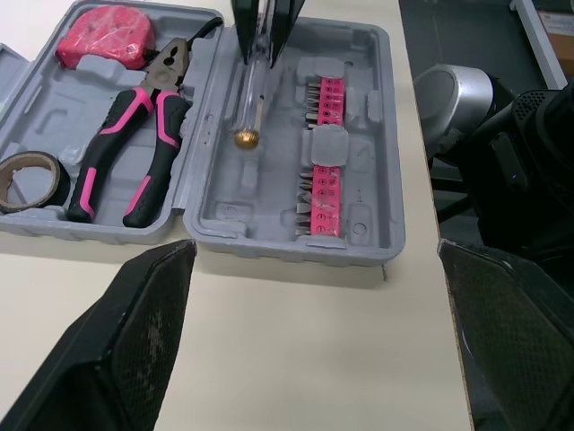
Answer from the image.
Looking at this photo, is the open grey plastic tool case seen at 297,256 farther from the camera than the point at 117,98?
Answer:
No.
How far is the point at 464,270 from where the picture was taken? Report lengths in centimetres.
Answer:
Roughly 8.9 centimetres.
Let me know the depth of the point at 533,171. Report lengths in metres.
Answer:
Roughly 0.257 metres.
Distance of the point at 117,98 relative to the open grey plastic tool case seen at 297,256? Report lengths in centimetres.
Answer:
Roughly 15.5 centimetres.
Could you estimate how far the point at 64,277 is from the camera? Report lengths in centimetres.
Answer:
Roughly 18.6 centimetres.
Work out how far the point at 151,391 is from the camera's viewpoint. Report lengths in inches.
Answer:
Roughly 2.7 inches.
